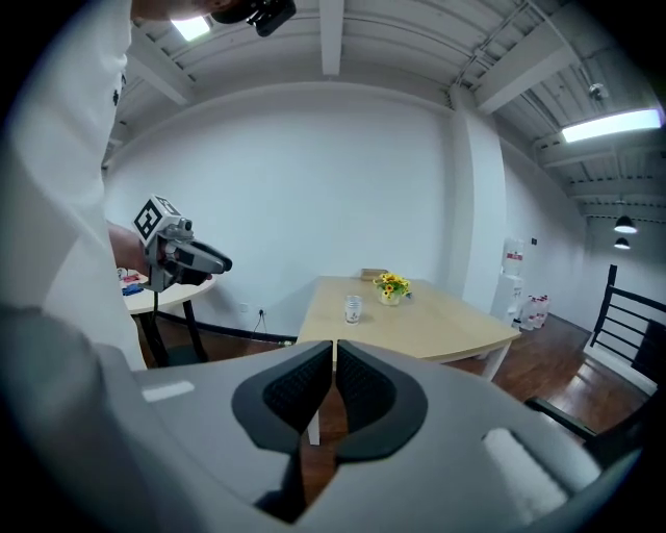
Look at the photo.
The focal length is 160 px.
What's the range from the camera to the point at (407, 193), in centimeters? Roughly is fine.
~125cm

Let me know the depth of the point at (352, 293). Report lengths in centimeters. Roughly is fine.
~100cm

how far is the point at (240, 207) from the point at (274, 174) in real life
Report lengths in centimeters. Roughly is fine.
~43cm

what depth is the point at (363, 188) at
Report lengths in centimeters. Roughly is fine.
~125cm

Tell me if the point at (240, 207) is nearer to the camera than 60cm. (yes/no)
No

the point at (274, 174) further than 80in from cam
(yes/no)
No

